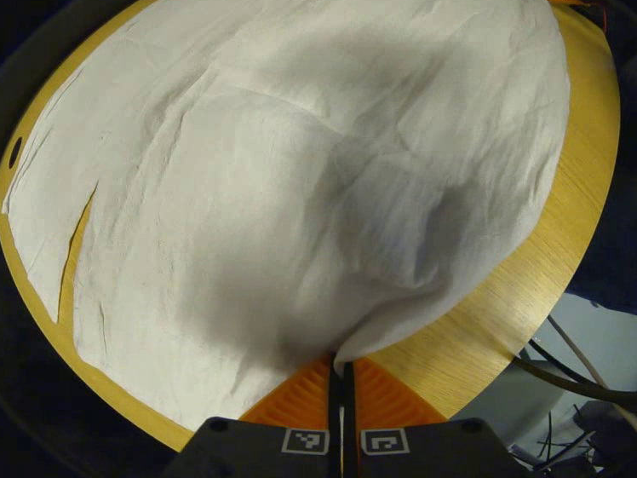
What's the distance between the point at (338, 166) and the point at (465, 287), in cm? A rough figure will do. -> 9 cm
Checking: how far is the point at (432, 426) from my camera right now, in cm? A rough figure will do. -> 6 cm
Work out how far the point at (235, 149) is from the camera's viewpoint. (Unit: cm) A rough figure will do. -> 13 cm
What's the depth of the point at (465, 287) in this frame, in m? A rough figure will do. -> 0.11 m
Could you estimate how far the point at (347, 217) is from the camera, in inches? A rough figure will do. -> 5 in
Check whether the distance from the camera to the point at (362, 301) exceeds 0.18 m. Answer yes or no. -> no
